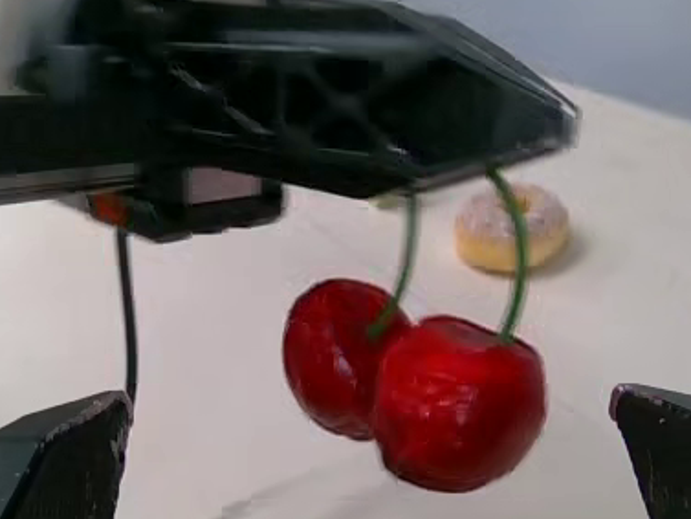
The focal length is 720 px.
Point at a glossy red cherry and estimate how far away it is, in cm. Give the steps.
Pixel: (459, 417)
Endpoints: (375, 387), (541, 428)
Span in the image = √((541 − 375)² + (428 − 387)²) = 171 px
Physical span ≈ 2.5 cm
Distance from the camera = focal length × physical span / span in the image = 720 × 2.5 / 171 = 10.5 cm
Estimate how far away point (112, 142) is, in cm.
12.4
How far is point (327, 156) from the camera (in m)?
0.107
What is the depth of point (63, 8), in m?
0.131
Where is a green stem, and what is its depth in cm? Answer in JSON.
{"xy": [385, 318], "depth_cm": 12.9}
